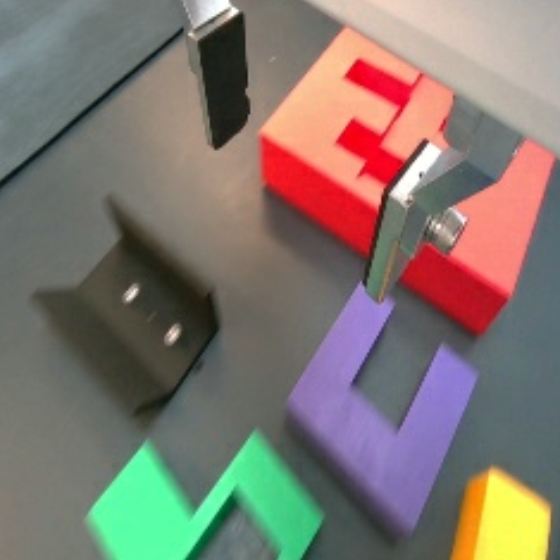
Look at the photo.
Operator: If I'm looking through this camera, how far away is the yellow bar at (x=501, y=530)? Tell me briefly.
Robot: The yellow bar at (x=501, y=530) is at a depth of 0.224 m.
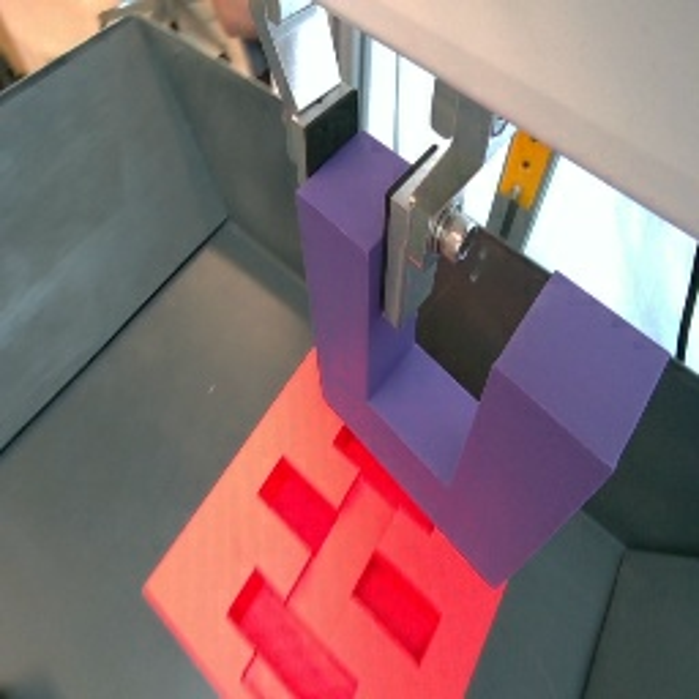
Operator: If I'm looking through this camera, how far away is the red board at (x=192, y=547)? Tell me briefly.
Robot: The red board at (x=192, y=547) is at a depth of 0.348 m.
